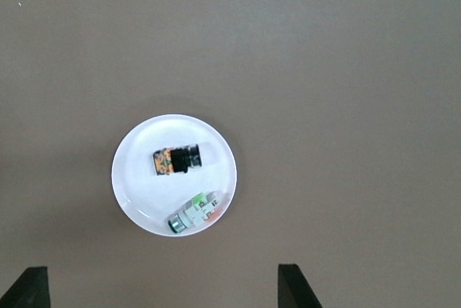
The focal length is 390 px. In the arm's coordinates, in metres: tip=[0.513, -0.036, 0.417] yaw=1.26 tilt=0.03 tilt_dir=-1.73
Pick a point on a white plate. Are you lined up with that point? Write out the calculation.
White plate: at (147, 195)
Spot straight below the gripper: (188, 136)
Gap right in the image ≈ -0.063 m
Gap up in the image ≈ -0.089 m
Image right, in the arm's axes = (cos(yaw), sin(yaw)) = (cos(1.26), sin(1.26)) = (0.306, 0.952)
Image up, in the arm's axes = (-sin(yaw), cos(yaw)) = (-0.952, 0.306)
Move = gap right × image right + gap up × image up = -0.063 × (0.306, 0.952) + (-0.089) × (-0.952, 0.306) = (0.065, -0.087) m
Goal = tip + move = (0.513, -0.036) + (0.065, -0.087) = (0.578, -0.123) m
Length of the move = √(0.065² + (-0.087)²) = 0.109 m
Lined up (within 0.02 m)? 0.109 ≥ 0.02, so no
